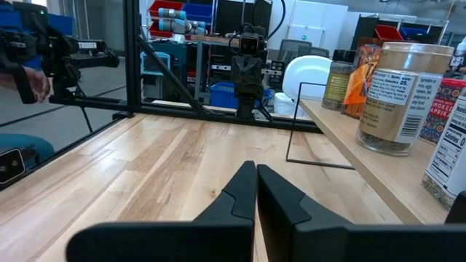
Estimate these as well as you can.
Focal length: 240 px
Question: If the lid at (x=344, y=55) gets towed away from the middle of the image, which side goes last, left or right?
Answer: left

Question: In a depth map where nearer surfaces are rendered brighter, which of the tan-lidded jar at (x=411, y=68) or the lid would appear darker?
Answer: the lid

Question: If the tan-lidded jar must end up exactly halfway across the photo, which way does it travel, right or left?
Answer: left

